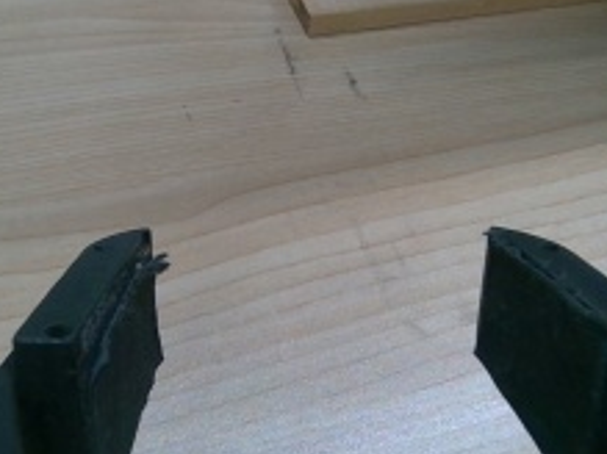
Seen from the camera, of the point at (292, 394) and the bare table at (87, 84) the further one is the bare table at (87, 84).
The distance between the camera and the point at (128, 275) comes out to 87 millimetres.
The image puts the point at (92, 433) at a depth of 70 millimetres.
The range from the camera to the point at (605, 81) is 242 millimetres.
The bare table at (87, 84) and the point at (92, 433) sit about 174 millimetres from each other.
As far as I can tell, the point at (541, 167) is 209 millimetres from the camera.
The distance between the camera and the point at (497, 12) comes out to 263 millimetres.
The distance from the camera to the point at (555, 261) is 91 millimetres.
